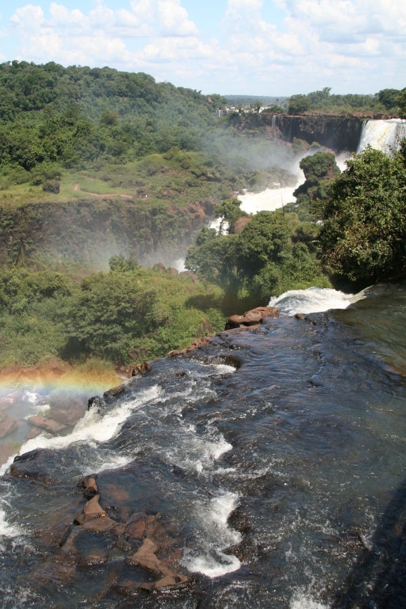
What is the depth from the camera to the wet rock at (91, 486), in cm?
942.2
